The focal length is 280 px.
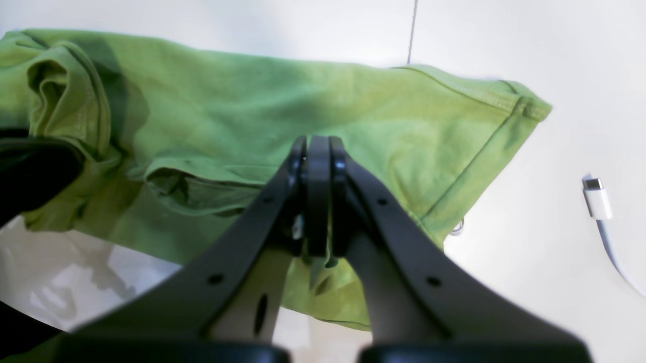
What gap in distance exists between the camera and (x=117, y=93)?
0.622ft

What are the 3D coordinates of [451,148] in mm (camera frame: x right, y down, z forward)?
(77, -20, 167)

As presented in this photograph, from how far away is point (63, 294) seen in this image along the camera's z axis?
0.248 metres

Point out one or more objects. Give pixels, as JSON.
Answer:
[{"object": "white cable plug", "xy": [595, 196]}]

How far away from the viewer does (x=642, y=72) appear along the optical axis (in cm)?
16.3

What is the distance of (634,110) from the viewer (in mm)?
166

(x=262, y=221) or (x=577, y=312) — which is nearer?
(x=262, y=221)

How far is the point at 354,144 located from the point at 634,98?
17.4 centimetres

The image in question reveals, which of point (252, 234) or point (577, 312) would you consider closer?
point (252, 234)

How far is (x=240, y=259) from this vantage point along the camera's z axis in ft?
0.208

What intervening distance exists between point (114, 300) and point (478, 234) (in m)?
0.301

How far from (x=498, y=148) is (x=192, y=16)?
0.735ft

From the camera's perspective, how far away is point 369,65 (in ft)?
0.574

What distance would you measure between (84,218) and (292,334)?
0.601 feet

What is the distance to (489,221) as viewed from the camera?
186 millimetres

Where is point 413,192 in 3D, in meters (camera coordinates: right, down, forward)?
(0.056, 0.006, 0.171)

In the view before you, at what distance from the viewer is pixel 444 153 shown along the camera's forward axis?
16.8 cm
